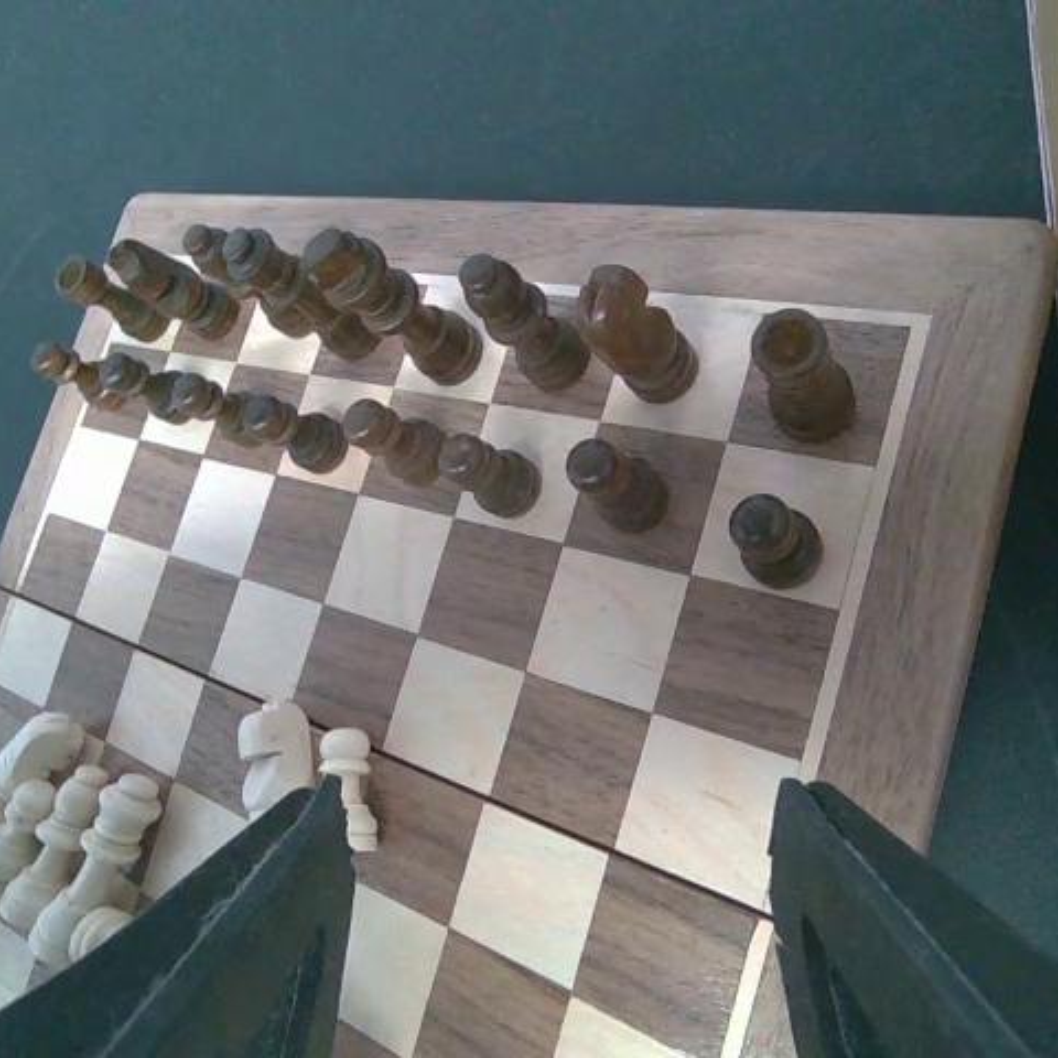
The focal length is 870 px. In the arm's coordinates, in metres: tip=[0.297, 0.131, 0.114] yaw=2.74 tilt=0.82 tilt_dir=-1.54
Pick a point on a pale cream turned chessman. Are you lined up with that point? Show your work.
Pale cream turned chessman: pixel (131, 805)
Where the gripper would land, going straight down: (732, 806)
Error right in the picture ≈ -0.153 m
Error up in the picture ≈ -0.003 m
Picture right, in the arm's axes = (cos(yaw), sin(yaw)) = (cos(2.74), sin(2.74)) = (-0.920, 0.391)
Picture up, in the arm's axes = (-sin(yaw), cos(yaw)) = (-0.391, -0.920)
Move = error right · picture right + error up · picture up = -0.153 · (-0.920, 0.391) + (-0.003) · (-0.391, -0.920) = (0.142, -0.057) m
Goal = tip + move = (0.297, 0.131) + (0.142, -0.057) = (0.439, 0.074) m
Distance to move = √(0.142² + (-0.057)²) = 0.153 m
Lined up (within 0.02 m)? 0.153 ≥ 0.02, so no
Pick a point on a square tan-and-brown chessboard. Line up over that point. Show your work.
Square tan-and-brown chessboard: pixel (585, 704)
Where the gripper would land, going straight down: (732, 806)
Error right in the picture ≈ -0.031 m
Error up in the picture ≈ 0.021 m
Picture right, in the arm's axes = (cos(yaw), sin(yaw)) = (cos(2.74), sin(2.74)) = (-0.920, 0.391)
Picture up, in the arm's axes = (-sin(yaw), cos(yaw)) = (-0.391, -0.920)
Move = error right · picture right + error up · picture up = -0.031 · (-0.920, 0.391) + 0.021 · (-0.391, -0.920) = (0.020, -0.031) m
Goal = tip + move = (0.297, 0.131) + (0.020, -0.031) = (0.317, 0.100) m
Distance to move = √(0.020² + (-0.031)²) = 0.037 m
Lined up before moving (within 0.02 m)? 0.037 ≥ 0.02, so no
